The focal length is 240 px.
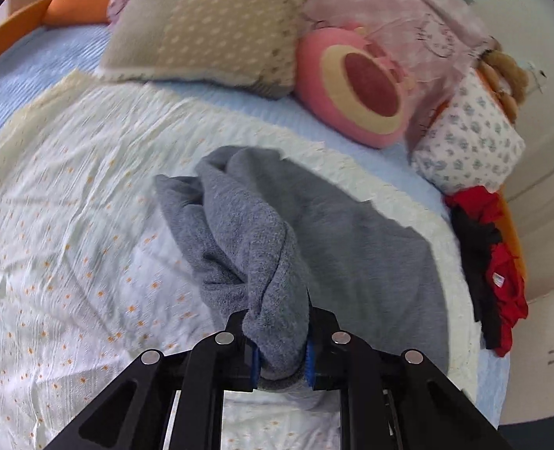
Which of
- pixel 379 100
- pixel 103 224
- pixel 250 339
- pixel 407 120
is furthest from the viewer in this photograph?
pixel 407 120

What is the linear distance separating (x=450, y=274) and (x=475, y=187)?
331mm

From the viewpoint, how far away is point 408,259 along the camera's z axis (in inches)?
13.25

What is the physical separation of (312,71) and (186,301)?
0.464 meters

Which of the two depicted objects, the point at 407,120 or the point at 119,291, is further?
the point at 407,120

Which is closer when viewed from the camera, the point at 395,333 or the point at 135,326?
the point at 135,326

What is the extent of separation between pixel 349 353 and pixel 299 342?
0.021 metres

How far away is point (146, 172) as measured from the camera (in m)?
0.271

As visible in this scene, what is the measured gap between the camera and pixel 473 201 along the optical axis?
0.556 metres

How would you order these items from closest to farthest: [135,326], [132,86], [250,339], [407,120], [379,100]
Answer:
[250,339] < [135,326] < [132,86] < [379,100] < [407,120]

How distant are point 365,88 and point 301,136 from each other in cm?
17.3

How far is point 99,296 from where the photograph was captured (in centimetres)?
18.9

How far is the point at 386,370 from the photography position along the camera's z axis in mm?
62

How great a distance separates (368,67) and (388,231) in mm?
343

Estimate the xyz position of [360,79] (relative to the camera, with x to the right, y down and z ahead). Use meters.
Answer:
(0.169, -0.297, 0.404)

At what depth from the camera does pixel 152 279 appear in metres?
0.221

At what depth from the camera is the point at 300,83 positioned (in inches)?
17.51

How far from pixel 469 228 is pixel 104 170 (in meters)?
0.822

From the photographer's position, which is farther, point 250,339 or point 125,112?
point 125,112

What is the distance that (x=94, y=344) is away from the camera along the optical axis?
165 millimetres

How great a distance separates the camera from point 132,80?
0.325 m

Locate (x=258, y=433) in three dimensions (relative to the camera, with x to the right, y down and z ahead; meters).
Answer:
(-0.020, 0.214, 0.178)

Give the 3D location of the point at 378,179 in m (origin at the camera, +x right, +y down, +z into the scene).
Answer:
(0.220, -0.098, 0.482)
